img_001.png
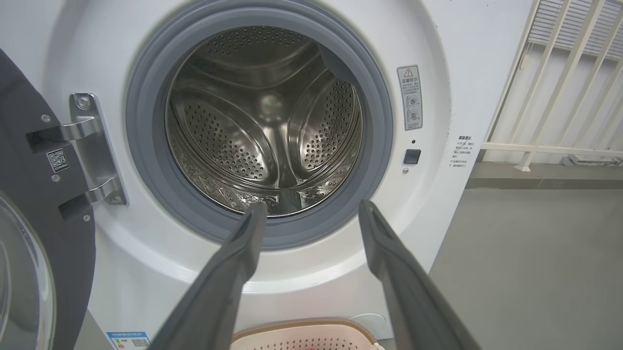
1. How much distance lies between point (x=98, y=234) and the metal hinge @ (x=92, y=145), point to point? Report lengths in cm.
around 12.8 centimeters
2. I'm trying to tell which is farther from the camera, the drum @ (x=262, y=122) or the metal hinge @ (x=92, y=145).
the drum
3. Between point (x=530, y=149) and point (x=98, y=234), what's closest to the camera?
point (x=98, y=234)
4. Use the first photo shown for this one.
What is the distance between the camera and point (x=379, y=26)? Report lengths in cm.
around 26.7 centimeters
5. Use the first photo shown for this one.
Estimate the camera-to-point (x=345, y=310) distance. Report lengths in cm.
around 47.6 centimeters
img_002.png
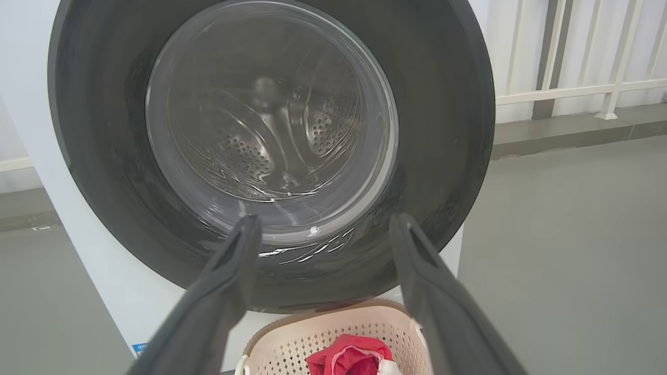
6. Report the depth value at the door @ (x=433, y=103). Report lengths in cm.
around 39.1 centimeters
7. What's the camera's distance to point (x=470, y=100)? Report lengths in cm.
around 36.1 centimeters
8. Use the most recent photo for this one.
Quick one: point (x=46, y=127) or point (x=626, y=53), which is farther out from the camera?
point (x=626, y=53)
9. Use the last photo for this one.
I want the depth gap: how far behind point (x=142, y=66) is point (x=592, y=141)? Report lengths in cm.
around 121.5 centimeters
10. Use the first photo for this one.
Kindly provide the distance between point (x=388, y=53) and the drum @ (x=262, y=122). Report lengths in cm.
around 44.0 centimeters
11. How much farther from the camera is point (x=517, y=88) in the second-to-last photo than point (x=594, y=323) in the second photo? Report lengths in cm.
80.0 centimeters
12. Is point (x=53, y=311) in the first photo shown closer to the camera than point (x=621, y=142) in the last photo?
yes
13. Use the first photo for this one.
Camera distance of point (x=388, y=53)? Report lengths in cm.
around 28.4 centimeters
